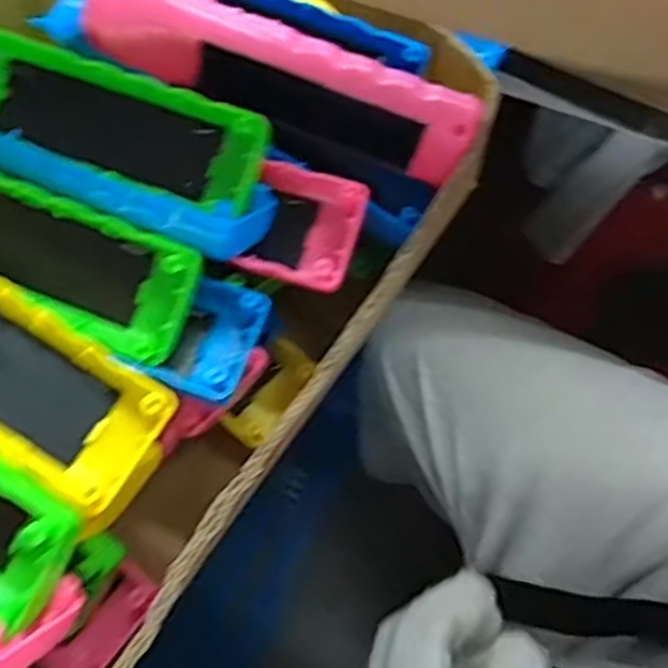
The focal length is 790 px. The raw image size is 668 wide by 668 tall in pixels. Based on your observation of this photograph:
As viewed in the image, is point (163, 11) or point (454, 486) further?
point (454, 486)

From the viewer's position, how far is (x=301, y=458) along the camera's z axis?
1120 mm

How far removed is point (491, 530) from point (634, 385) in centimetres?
14.3

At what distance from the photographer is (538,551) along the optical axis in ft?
1.730

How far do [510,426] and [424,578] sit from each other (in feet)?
1.924

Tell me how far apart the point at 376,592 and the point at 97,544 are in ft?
2.827

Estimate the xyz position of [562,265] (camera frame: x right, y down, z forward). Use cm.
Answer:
(24.7, -7.6, 85.9)

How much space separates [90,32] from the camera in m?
0.289

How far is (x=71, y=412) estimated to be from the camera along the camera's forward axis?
25.8 cm

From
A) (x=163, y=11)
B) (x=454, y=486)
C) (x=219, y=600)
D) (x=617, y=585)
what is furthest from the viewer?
(x=219, y=600)

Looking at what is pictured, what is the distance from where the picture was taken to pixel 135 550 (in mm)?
313

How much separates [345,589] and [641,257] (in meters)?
0.576

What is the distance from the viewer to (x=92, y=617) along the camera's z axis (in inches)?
12.15

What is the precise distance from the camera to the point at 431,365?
2.102 feet

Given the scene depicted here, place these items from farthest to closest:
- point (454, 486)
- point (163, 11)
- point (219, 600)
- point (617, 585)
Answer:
point (219, 600) → point (454, 486) → point (617, 585) → point (163, 11)

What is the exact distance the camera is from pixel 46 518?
22.8cm

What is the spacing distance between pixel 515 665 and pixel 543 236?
60.2 cm

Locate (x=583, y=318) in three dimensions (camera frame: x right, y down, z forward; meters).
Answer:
(0.276, -0.018, 0.883)

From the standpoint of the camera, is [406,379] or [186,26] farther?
[406,379]

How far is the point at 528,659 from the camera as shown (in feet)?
1.072

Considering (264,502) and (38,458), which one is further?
(264,502)

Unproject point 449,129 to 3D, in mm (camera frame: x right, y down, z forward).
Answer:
(44, -78, 295)

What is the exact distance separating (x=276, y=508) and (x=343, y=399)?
0.187 metres
